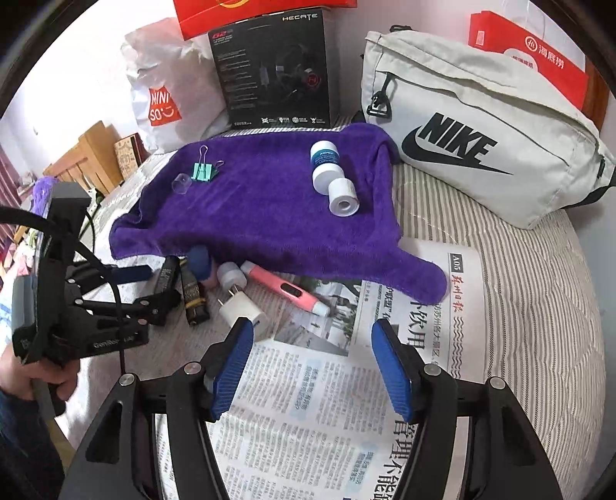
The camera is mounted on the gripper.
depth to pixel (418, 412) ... 6.0 cm
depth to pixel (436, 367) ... 7.3 cm
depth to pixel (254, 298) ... 20.4 cm
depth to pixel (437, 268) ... 17.0 cm
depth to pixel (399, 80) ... 21.8 cm
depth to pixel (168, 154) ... 41.6 cm
